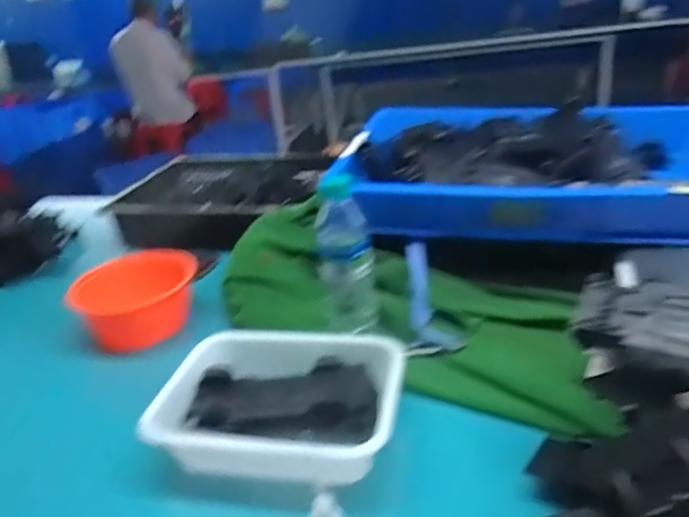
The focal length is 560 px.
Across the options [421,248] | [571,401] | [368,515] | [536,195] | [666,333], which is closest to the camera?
[666,333]

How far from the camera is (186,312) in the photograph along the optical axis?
83.0 centimetres

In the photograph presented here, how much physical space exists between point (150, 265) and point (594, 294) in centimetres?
61.4

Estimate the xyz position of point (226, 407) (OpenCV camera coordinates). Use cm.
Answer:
(-12.8, 16.2, 60.4)

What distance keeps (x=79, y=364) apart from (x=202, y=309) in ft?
0.62

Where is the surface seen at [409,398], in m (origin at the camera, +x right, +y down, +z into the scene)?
(0.070, 0.150, 0.596)

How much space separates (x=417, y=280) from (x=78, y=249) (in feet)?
2.38

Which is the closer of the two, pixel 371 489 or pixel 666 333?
pixel 666 333

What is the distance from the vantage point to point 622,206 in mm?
684

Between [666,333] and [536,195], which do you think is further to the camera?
[536,195]

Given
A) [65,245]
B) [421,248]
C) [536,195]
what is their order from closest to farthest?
1. [536,195]
2. [421,248]
3. [65,245]

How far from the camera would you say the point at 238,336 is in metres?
0.67

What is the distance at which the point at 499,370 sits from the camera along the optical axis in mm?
632

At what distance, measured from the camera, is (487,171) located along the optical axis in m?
0.77

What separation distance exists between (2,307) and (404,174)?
67.8 cm

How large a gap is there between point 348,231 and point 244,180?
43.5cm

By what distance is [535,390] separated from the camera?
591 mm

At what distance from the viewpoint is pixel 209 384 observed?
62.5cm

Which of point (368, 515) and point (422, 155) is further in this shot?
point (422, 155)

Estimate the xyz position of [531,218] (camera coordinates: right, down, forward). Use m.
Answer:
(0.238, -0.051, 0.708)

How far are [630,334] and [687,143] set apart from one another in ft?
1.81

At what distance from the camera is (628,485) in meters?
0.32

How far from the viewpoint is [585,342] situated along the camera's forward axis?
0.48 meters
